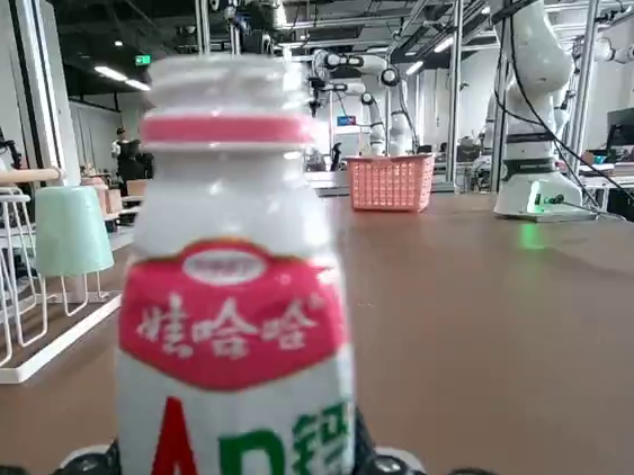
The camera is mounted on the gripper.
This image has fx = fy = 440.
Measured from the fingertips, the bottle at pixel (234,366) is 8.5 cm away.
